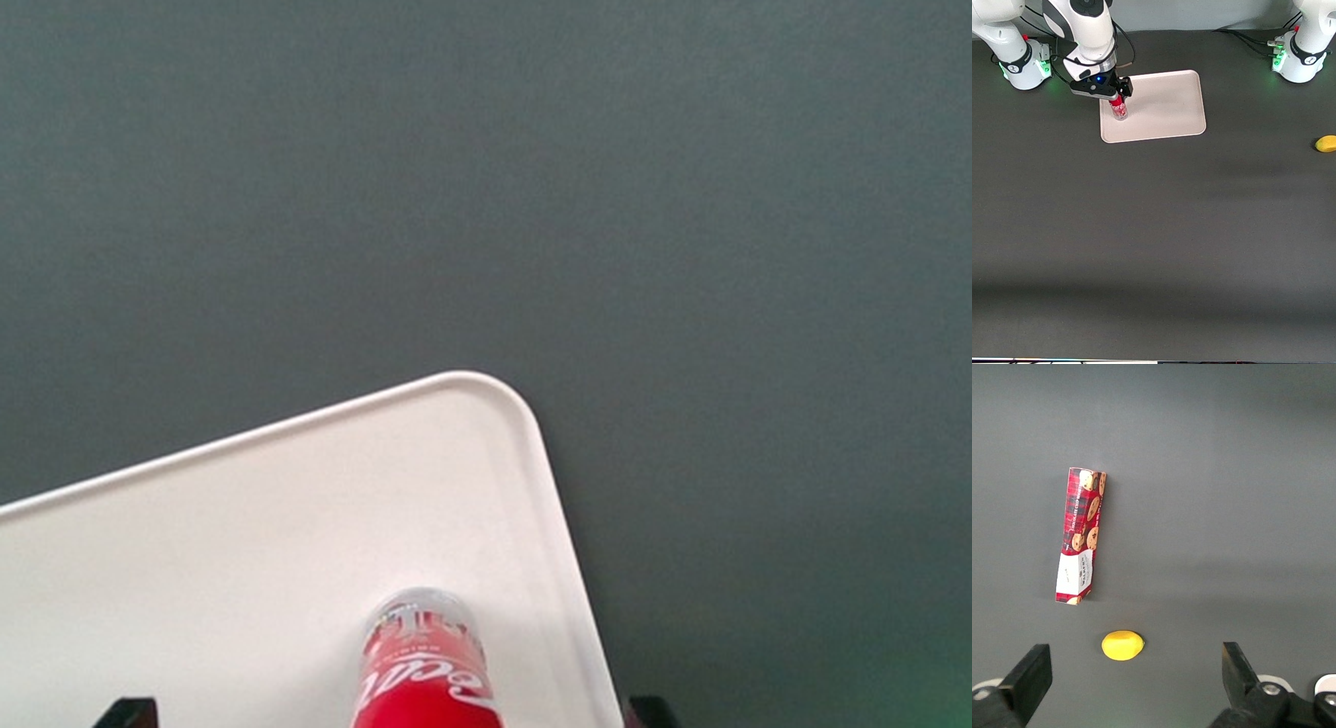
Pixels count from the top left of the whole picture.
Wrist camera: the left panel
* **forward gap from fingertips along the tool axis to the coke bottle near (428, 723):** 4.8 centimetres.
